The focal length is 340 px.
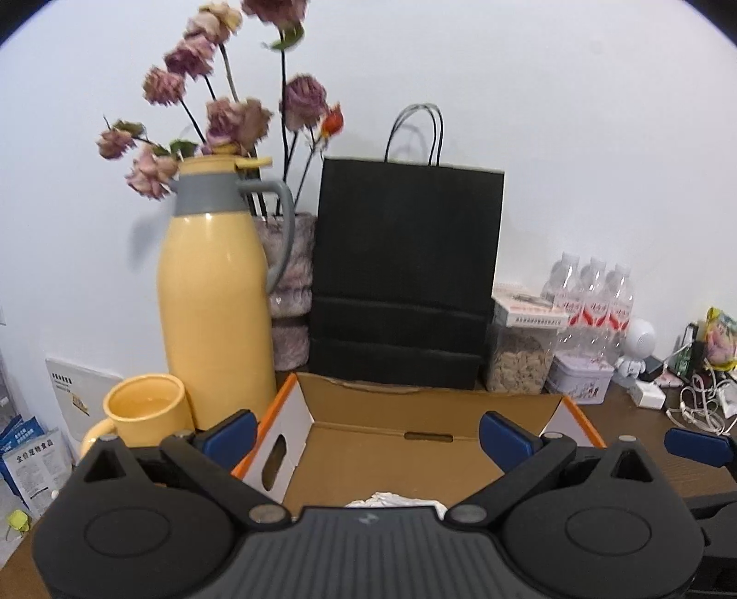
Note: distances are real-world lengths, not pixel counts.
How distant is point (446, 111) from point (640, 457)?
56.8cm

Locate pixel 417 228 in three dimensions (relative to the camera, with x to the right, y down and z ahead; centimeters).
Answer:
(6.4, -14.1, 44.5)

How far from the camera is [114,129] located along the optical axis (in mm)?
344

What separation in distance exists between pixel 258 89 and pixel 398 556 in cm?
66.6

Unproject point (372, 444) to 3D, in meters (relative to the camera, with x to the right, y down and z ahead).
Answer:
(0.003, 0.128, 0.380)

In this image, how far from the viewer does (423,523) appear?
5.7 cm

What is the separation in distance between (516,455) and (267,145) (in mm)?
590

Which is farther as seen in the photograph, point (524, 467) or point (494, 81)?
point (494, 81)

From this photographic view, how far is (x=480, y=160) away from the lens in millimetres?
494

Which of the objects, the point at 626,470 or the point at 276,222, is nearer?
the point at 626,470

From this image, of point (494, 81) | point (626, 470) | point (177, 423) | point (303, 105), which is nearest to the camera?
point (626, 470)

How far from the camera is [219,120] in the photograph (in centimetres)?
31.5

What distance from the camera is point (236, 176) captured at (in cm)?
32.0

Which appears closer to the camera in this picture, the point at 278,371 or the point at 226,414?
the point at 226,414

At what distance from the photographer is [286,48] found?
0.804 feet

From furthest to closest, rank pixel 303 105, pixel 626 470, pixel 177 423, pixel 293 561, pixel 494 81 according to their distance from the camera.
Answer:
1. pixel 494 81
2. pixel 303 105
3. pixel 177 423
4. pixel 626 470
5. pixel 293 561

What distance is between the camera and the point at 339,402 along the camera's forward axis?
0.392 metres

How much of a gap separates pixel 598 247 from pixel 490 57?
1.293 ft

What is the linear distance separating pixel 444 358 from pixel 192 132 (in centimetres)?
61.1

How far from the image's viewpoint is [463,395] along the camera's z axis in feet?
1.226

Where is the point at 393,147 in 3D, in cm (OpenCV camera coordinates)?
(3.8, -30.4, 50.4)

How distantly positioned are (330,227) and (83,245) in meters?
0.674

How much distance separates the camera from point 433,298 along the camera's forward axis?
18.57 inches
